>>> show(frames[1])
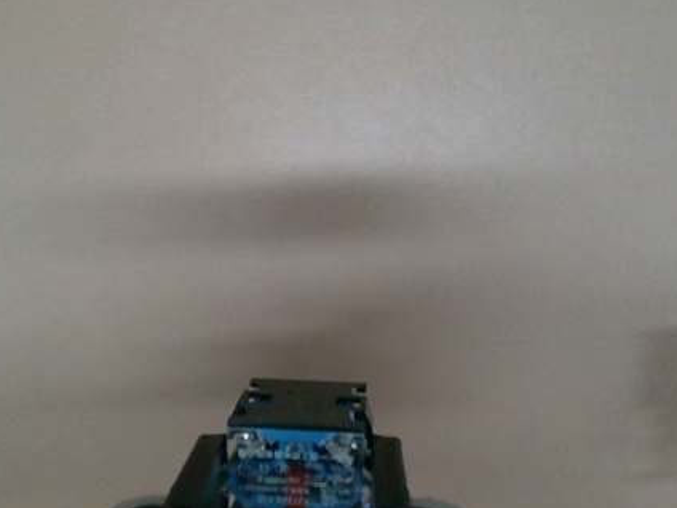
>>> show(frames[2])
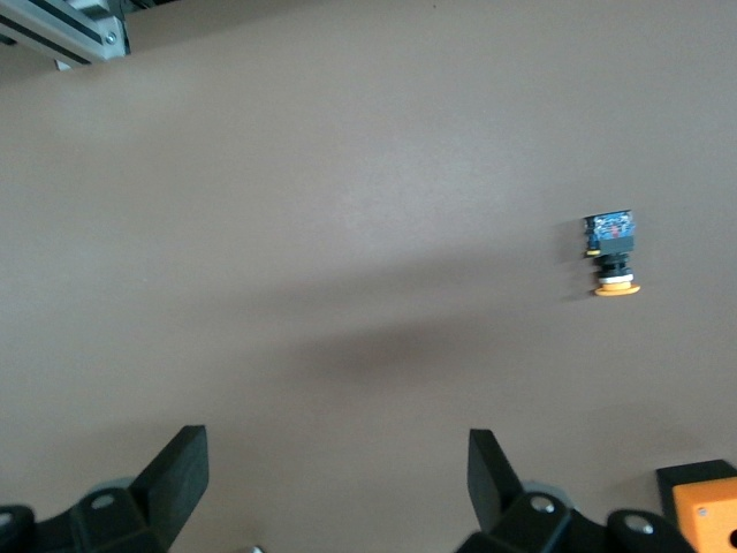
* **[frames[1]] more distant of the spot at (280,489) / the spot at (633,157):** spot at (633,157)
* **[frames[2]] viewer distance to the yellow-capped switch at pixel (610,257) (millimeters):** 424
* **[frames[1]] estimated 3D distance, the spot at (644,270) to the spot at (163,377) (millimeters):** 242
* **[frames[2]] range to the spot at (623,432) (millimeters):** 467
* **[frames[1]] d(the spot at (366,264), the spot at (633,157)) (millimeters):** 136
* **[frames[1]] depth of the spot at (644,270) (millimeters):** 297
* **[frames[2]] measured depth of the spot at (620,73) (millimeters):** 427
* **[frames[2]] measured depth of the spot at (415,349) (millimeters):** 473
